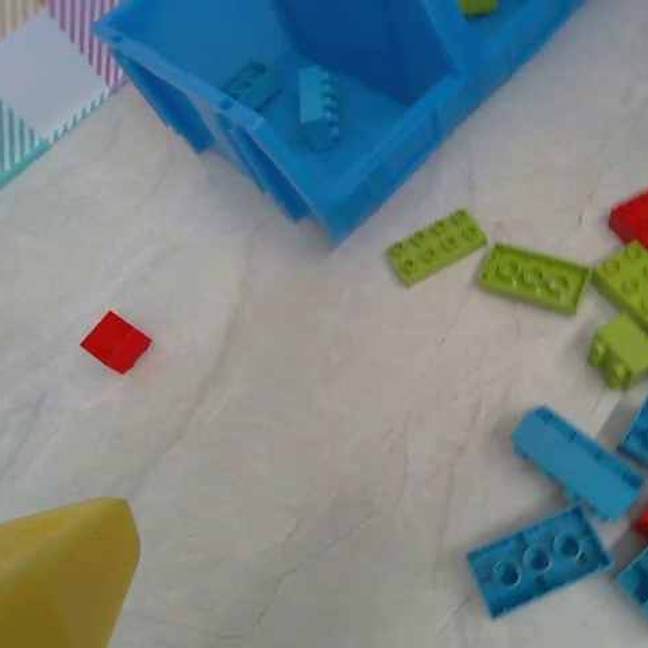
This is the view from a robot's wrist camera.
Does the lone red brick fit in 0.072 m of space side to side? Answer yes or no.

yes

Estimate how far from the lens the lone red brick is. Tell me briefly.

Somewhere near 0.365 m.

